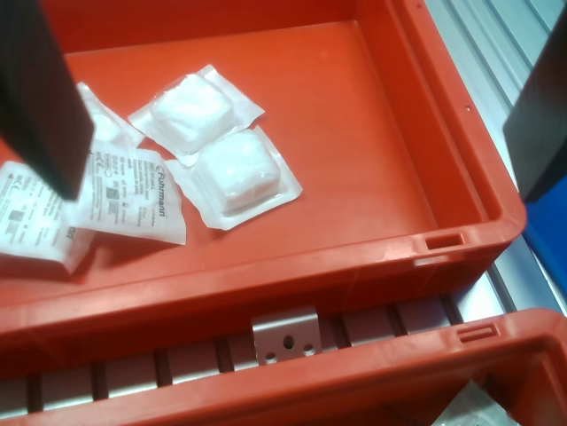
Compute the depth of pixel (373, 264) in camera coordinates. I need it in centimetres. 30.7
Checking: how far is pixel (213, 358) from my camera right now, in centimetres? 35.1
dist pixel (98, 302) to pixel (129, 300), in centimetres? 1.6
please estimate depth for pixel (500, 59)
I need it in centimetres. 50.1
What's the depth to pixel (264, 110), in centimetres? 45.6
